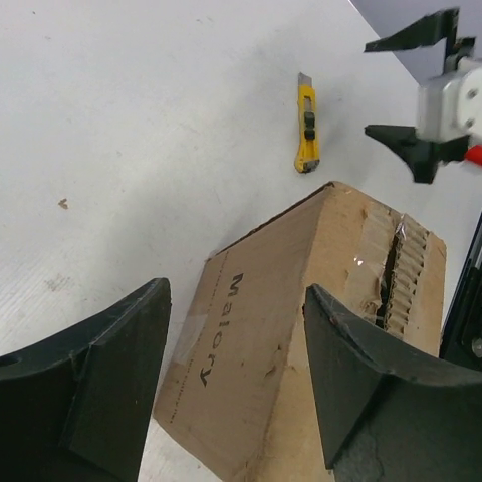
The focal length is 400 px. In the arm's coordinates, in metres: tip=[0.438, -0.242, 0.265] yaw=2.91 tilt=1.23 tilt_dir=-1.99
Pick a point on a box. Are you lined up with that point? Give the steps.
Box: at (236, 404)
Spot straight below the gripper: (119, 332)
Gap right in the picture: about 0.038 m
Gap up in the picture: about -0.049 m
Picture right, in the arm's axes = (cos(yaw), sin(yaw)) = (cos(2.91), sin(2.91)) = (-0.973, 0.230)
Picture up, in the arm's axes = (-sin(yaw), cos(yaw)) = (-0.230, -0.973)
Move = gap right * picture right + gap up * picture up = 0.038 * (-0.973, 0.230) + (-0.049) * (-0.230, -0.973) = (-0.026, 0.056) m
Goal = tip + move = (0.438, -0.242) + (-0.026, 0.056) = (0.412, -0.186) m
Distance to move = sqrt((-0.026)^2 + 0.056^2) = 0.062 m
Lined up (within 0.02 m)? 0.062 >= 0.02, so no
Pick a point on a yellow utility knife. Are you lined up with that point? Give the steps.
Yellow utility knife: at (307, 160)
Spot straight below the gripper: (119, 332)
Gap right in the picture: about 0.205 m
Gap up in the picture: about 0.222 m
Picture right, in the arm's axes = (cos(yaw), sin(yaw)) = (cos(2.91), sin(2.91)) = (-0.973, 0.230)
Picture up, in the arm's axes = (-sin(yaw), cos(yaw)) = (-0.230, -0.973)
Move = gap right * picture right + gap up * picture up = 0.205 * (-0.973, 0.230) + 0.222 * (-0.230, -0.973) = (-0.251, -0.169) m
Goal = tip + move = (0.438, -0.242) + (-0.251, -0.169) = (0.187, -0.411) m
Distance to move = sqrt((-0.251)^2 + (-0.169)^2) = 0.303 m
Lined up (within 0.02 m)? 0.303 >= 0.02, so no
